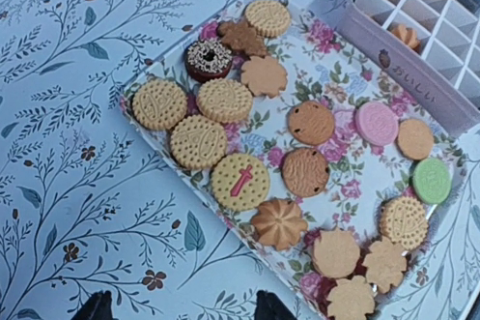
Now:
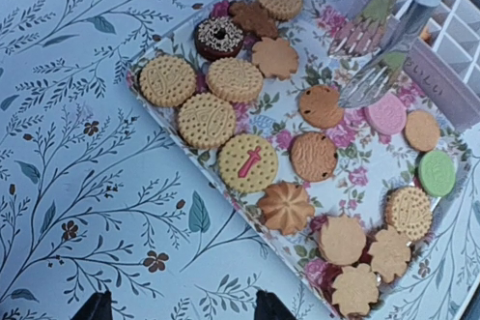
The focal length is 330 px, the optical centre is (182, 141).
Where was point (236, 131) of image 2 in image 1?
[227, 151]
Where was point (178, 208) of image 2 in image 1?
[173, 228]
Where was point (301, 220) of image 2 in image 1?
[294, 236]
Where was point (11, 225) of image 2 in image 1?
[15, 248]
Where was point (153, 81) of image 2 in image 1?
[145, 106]
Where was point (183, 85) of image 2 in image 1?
[174, 108]
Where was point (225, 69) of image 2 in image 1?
[215, 90]
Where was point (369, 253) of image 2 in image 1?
[364, 265]
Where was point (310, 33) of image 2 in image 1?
[299, 48]
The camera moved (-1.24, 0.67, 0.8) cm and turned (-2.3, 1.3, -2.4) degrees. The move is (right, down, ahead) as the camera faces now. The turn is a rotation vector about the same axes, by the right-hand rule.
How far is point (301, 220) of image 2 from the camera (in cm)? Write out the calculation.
Match in image 1: (294, 236)
Lens distortion: too large to triangulate
Depth ≈ 23.7 cm
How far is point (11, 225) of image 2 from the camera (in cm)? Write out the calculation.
Match in image 1: (15, 248)
Lens distortion: too large to triangulate
Depth ≈ 25.9 cm
